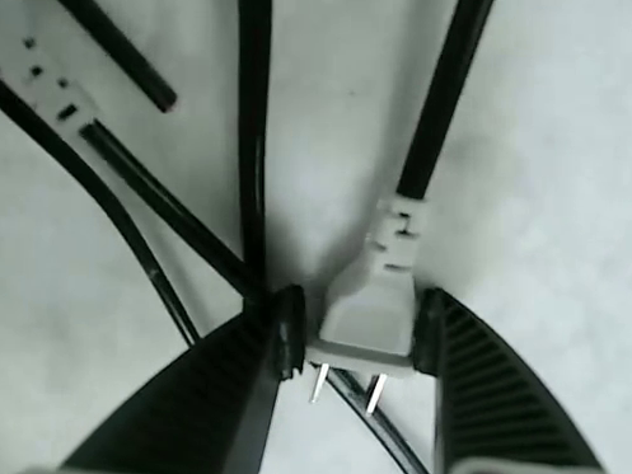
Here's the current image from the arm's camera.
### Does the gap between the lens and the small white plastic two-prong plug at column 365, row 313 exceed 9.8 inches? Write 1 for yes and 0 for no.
0

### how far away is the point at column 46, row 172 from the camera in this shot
around 4.5 inches

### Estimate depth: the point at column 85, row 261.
around 4.9 inches

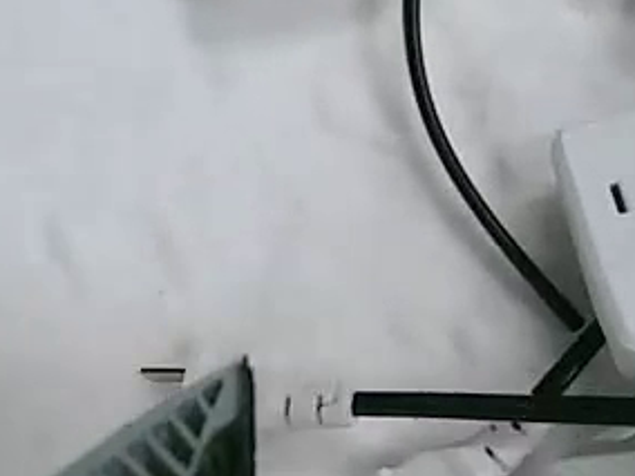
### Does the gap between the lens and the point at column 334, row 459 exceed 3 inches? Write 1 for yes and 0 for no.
1

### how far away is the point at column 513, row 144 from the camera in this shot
around 7.8 inches

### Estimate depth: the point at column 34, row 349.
around 8.5 inches

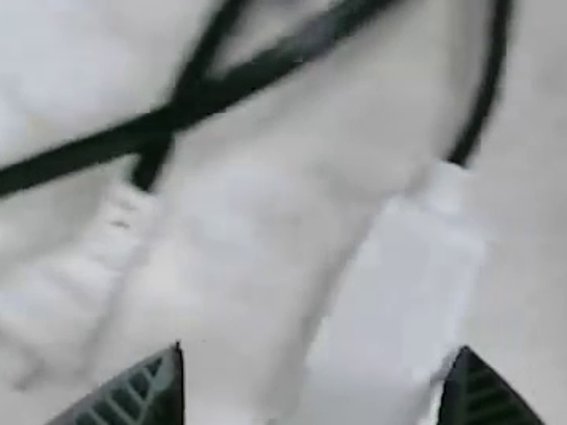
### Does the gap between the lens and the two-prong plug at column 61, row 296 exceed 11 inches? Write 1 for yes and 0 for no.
0

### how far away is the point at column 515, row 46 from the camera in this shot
around 4.7 inches

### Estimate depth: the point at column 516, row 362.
around 5.7 inches

